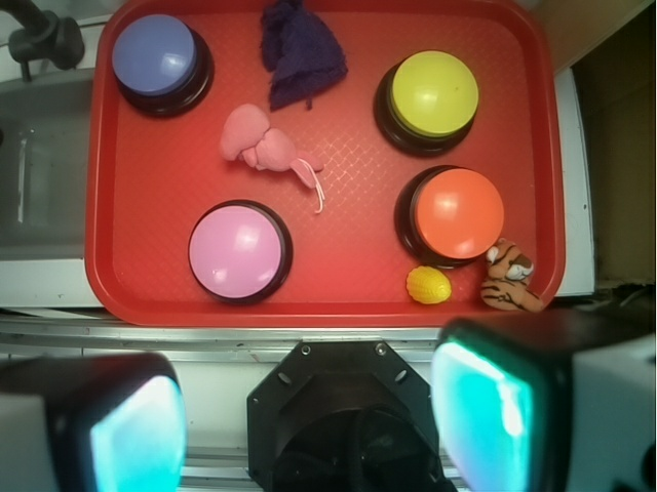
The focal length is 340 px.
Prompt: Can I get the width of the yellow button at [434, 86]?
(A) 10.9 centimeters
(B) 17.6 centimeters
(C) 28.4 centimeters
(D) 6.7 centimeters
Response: (D) 6.7 centimeters

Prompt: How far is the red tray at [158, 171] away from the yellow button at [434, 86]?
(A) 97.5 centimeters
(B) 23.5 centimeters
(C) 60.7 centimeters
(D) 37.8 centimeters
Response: (B) 23.5 centimeters

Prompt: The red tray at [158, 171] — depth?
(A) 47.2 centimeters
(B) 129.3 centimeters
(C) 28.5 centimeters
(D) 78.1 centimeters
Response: (C) 28.5 centimeters

